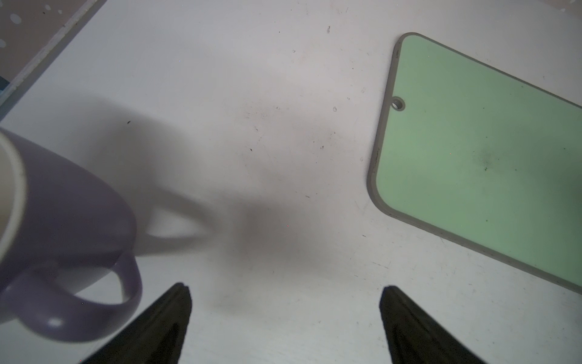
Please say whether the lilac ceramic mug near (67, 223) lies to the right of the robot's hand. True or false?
false
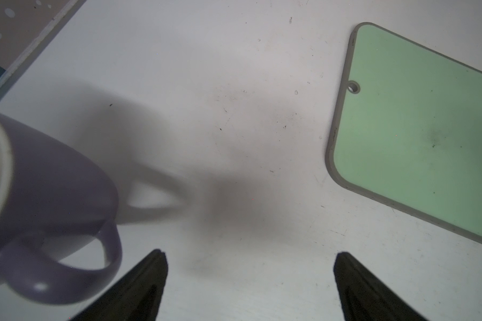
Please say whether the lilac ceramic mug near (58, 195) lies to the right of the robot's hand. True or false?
false
